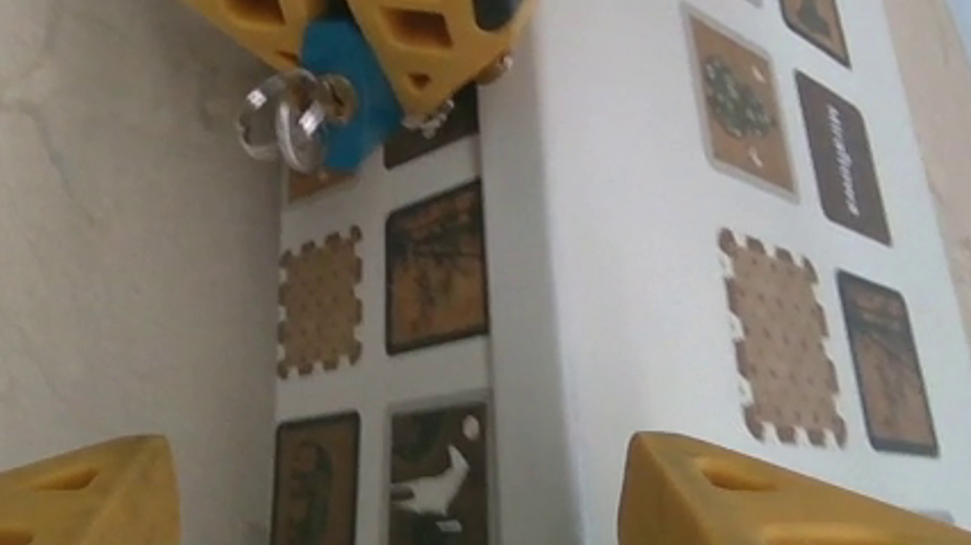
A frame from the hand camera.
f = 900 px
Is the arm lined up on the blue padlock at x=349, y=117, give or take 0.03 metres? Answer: Yep
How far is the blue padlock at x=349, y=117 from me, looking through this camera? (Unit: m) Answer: 0.146 metres, roughly.
